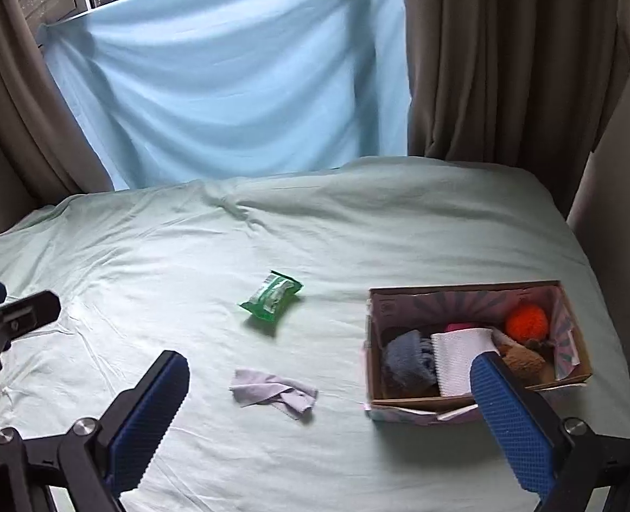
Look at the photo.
1. So how far away from us is the green packet at (271, 302) in this picture? Roughly is fine. Answer in a sentence.
It's 54 centimetres away.
2. how far between the green packet at (271, 302) and the box at (573, 323)
Roughly is fine. Tell me briefly.
roughly 46 centimetres
3. Compute the norm of the vector from the point at (154, 397) to the point at (227, 300). Roughly is fine. Tell me briefly.
52 centimetres or so.
4. Depth check: is the box at (573, 323) in front of the point at (124, 432) from the camera's point of view?
Nope
